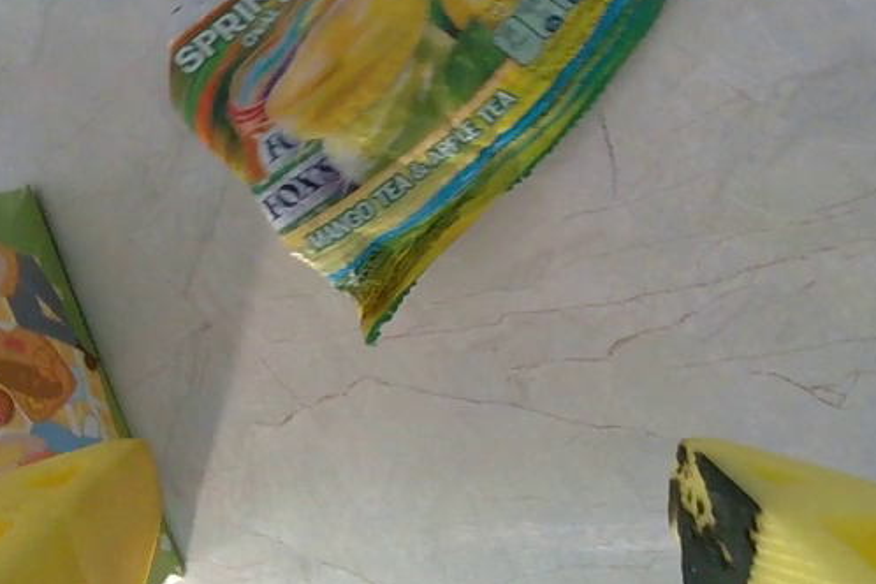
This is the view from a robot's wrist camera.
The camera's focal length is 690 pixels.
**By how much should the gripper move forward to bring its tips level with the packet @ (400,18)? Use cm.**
11.1

